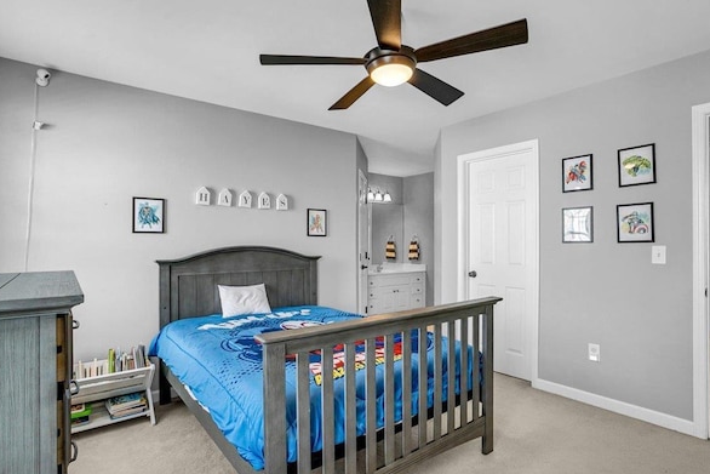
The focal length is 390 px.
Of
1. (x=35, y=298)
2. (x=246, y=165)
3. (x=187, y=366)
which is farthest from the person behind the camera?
(x=246, y=165)

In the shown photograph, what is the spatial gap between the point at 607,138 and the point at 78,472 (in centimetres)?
417

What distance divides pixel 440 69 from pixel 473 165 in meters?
1.44

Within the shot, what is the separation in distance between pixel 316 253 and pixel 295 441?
2.72m

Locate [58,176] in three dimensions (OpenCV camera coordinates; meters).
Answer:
(-2.20, -0.45, 2.84)

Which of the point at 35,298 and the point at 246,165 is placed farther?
the point at 246,165

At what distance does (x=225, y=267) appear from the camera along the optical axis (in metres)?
3.52

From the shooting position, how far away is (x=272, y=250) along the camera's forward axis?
150 inches

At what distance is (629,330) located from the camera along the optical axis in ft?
9.55

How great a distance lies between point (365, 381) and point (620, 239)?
7.66ft

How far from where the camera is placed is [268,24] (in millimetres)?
2213

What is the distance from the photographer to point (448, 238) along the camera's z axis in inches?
165

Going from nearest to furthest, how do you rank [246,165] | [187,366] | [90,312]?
[187,366], [90,312], [246,165]

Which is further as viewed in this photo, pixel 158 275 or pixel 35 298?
pixel 158 275

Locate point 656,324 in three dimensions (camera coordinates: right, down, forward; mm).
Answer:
(2127, 615, 2784)

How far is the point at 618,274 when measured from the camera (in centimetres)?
297

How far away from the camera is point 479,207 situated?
3977mm

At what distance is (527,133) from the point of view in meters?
3.50

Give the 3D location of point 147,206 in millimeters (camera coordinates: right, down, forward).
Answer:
(-1721, -252, 3185)

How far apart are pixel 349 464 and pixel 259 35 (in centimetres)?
236

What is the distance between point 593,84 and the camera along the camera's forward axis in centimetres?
307

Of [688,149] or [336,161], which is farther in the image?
[336,161]

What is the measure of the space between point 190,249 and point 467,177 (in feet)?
9.19
